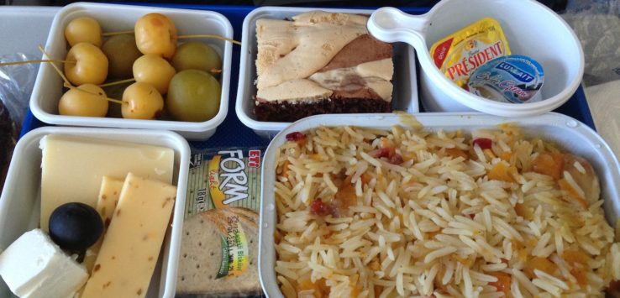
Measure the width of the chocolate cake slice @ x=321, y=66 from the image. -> 73 millimeters
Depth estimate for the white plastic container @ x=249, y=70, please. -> 402 millimeters
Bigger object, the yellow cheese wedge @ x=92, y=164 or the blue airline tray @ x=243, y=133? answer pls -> the blue airline tray
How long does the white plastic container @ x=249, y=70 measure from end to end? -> 98 millimeters
